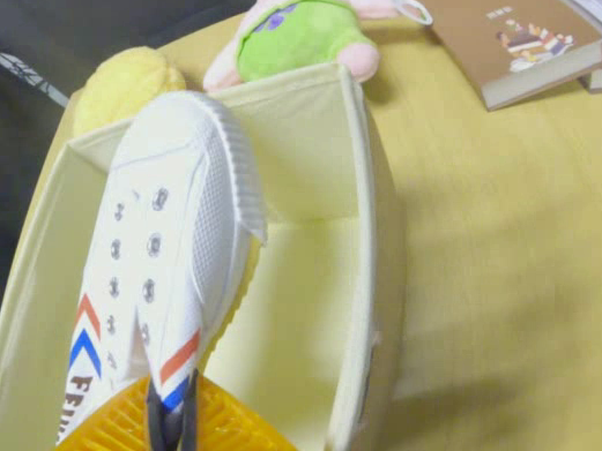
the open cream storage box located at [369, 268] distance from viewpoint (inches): 4.7
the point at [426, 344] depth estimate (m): 0.262
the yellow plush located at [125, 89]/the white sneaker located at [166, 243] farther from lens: yellow plush
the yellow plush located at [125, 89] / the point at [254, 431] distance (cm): 41.9
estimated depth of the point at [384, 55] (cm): 39.0
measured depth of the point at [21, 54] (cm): 59.3
